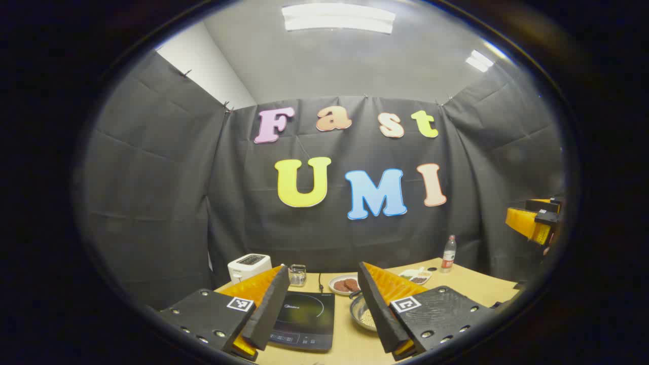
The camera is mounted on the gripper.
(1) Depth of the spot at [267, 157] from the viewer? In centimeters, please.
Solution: The distance from the camera to the spot at [267, 157] is 104.3cm.
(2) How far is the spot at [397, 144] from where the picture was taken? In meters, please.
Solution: Measured from the camera, the spot at [397, 144] is 1.023m away.
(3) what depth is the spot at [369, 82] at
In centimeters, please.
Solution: Seen from the camera, the spot at [369, 82] lies at a depth of 201.1cm.
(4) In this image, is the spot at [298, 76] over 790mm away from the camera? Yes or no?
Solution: Yes
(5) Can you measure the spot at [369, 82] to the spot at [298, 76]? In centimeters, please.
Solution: The straight-line distance between the spot at [369, 82] and the spot at [298, 76] is 112.5cm.
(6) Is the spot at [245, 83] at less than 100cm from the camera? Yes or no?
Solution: No
